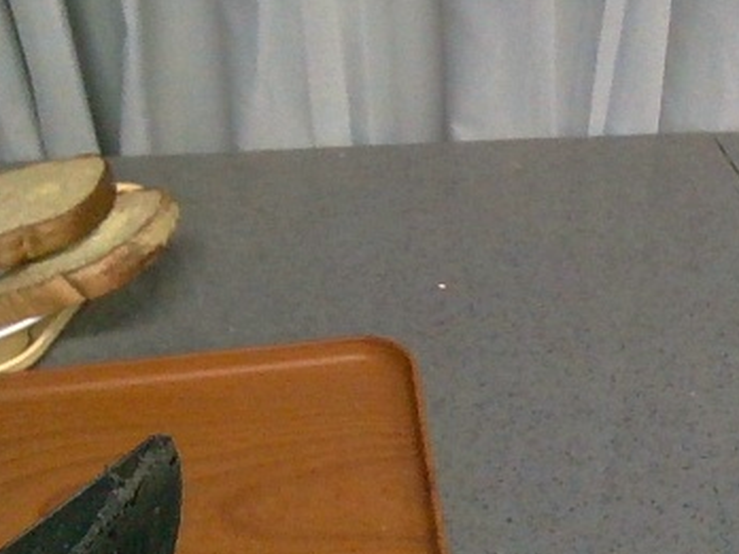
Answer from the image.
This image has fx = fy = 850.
Quick sanity check: the spot at pixel (1,185) more than 24cm out from the camera?
1: No
2: Yes
Answer: 2
Tell me the distance from the viewpoint to the spot at pixel (306,26).
1: 66.6cm
2: 34.5cm
Answer: 1
Judge whether the spot at pixel (710,510) lies more than 70cm away from the camera.
1: Yes
2: No
Answer: 2
How far is the spot at pixel (156,302) from me, looking through this camera?
1: 9.3cm
2: 30.6cm
3: 55.5cm
4: 16.9cm
Answer: 3
